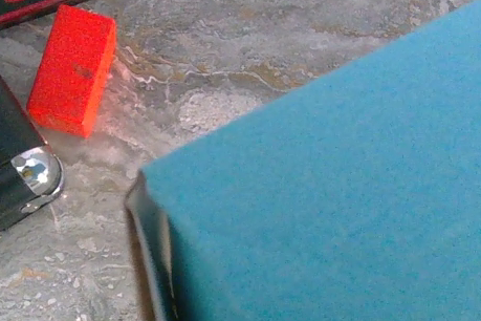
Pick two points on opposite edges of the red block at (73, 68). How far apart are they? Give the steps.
Actual span ≈ 6.5 cm
Edge pixels: (55, 131), (90, 12)
Span in pixels = √((90 − 55)² + (131 − 12)²) = 124 px
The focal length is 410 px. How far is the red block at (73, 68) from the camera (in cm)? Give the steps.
Distance from the camera = focal length × actual span ÷ span in pixels = 410 × 6.5 ÷ 124 = 21.5 cm
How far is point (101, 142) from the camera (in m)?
0.236
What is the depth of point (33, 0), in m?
0.232
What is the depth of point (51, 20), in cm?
24.0
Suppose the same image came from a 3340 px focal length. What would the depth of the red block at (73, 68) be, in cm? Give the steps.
Distance from the camera = focal length × actual span ÷ span in pixels = 3340 × 6.5 ÷ 124 = 175.1 cm
